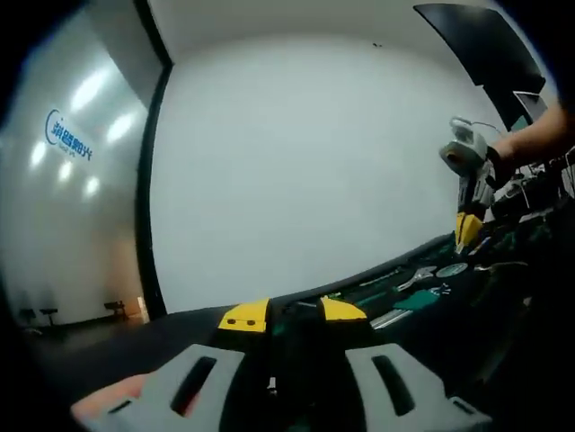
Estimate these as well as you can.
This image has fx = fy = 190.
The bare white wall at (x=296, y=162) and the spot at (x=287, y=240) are 298 millimetres apart.
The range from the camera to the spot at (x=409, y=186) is 719 millimetres.
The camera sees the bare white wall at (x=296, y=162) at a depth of 712 millimetres.
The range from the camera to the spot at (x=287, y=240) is 650 millimetres.
